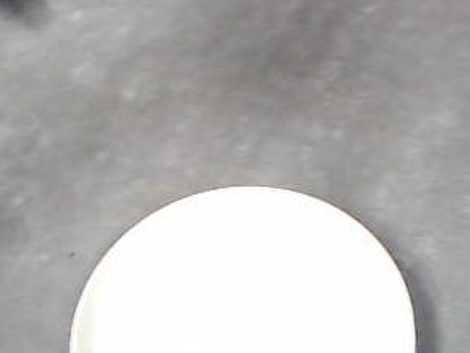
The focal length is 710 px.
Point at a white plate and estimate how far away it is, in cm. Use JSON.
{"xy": [244, 330], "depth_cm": 45.1}
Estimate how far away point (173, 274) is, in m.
0.475
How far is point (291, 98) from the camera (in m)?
0.560
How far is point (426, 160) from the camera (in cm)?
49.8
